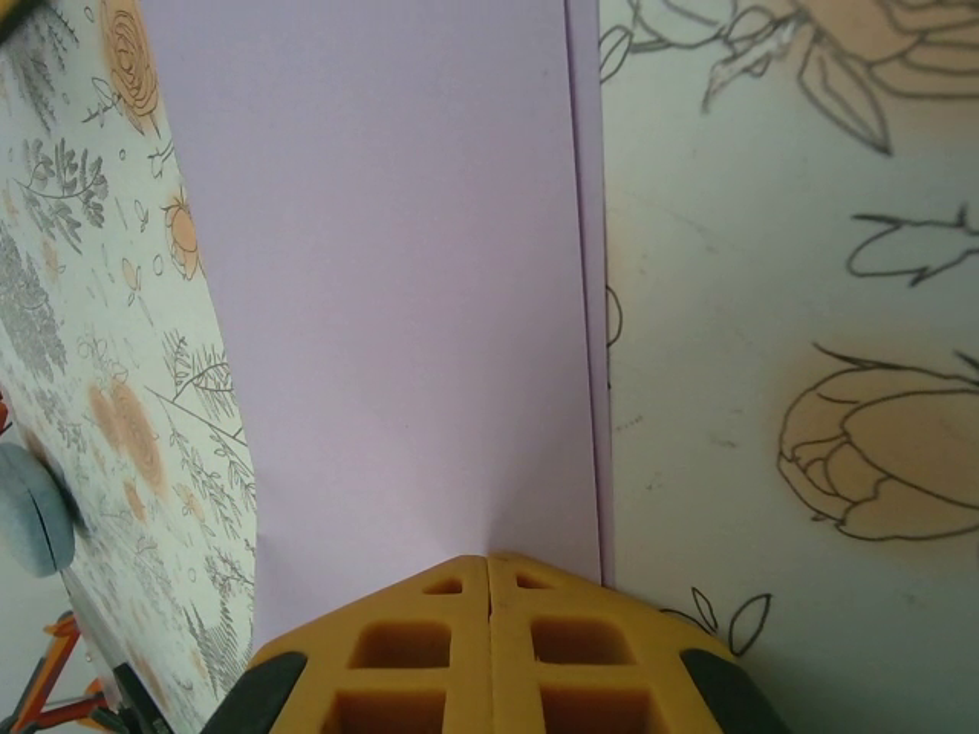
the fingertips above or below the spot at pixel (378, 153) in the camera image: below
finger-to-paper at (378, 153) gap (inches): 2.6
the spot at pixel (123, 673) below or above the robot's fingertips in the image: below
